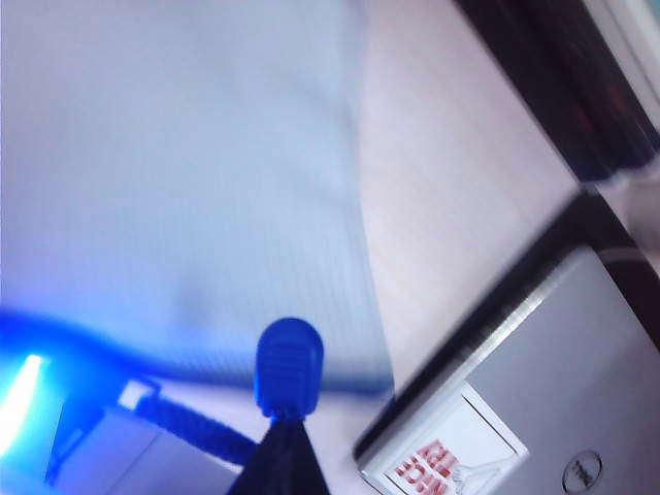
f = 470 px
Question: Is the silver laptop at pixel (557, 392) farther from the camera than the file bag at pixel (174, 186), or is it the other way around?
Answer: the silver laptop

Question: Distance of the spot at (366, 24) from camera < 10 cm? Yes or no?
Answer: no

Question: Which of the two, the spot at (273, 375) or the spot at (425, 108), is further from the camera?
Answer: the spot at (425, 108)

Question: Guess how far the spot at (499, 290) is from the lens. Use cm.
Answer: approximately 34.5 cm

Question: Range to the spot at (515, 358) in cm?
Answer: approximately 33.3 cm

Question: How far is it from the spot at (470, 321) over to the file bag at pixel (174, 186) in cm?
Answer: approximately 22.3 cm

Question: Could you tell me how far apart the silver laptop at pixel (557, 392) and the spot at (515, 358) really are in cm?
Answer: approximately 5.0 cm

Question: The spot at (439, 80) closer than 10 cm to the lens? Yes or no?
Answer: no

